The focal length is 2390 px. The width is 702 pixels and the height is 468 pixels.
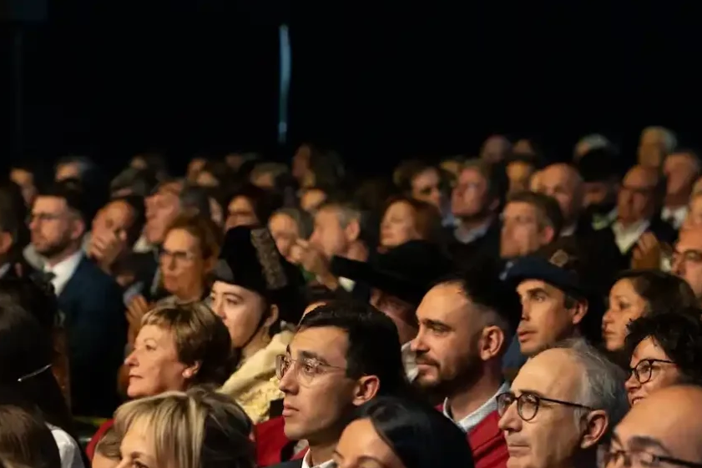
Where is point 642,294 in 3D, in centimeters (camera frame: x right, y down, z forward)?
(78, 16, 647)

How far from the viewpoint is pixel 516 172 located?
12.2 m

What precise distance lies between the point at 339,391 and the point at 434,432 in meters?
1.18

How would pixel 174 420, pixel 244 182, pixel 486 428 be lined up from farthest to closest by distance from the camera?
pixel 244 182, pixel 486 428, pixel 174 420

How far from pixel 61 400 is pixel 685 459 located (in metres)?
2.67

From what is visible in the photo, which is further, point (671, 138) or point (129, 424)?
point (671, 138)

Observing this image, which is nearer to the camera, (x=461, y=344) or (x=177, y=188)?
(x=461, y=344)

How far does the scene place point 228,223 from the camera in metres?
10.0

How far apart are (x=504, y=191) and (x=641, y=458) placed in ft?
24.2

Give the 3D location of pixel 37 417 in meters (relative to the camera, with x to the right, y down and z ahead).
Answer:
(-0.64, 0.38, 4.88)

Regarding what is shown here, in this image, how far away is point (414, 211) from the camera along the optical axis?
9.56 metres

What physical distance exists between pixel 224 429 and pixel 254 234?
2424 millimetres

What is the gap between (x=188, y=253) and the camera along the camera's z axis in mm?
8223

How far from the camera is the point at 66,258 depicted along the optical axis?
9237 millimetres

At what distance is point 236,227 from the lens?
23.6ft

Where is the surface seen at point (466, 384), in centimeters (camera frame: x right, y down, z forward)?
(28, 37, 583)

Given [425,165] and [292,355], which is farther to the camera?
[425,165]

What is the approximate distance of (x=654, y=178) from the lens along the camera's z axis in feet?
36.4

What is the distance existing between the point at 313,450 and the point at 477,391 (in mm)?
734

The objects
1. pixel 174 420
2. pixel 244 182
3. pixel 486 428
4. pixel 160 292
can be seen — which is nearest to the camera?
pixel 174 420

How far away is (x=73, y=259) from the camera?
30.0ft

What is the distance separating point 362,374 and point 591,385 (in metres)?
0.62

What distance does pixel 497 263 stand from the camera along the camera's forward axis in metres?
7.15
